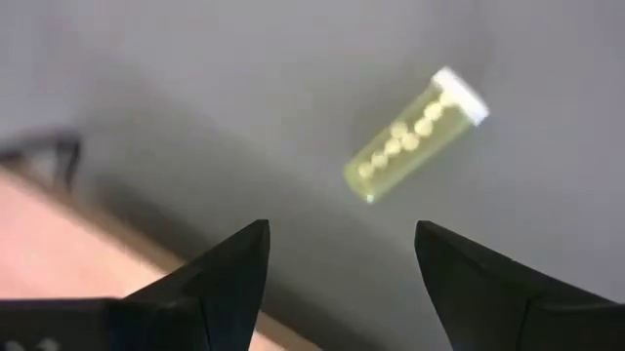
In the image, the sideways direction away from the yellow-green bottle at (447, 110) for the gripper is left.
From the yellow-green bottle at (447, 110), the spot where the white cap at (445, 78) is lies, in the camera's frame, 0.3cm to the left, 1.4cm up and 0.4cm back.
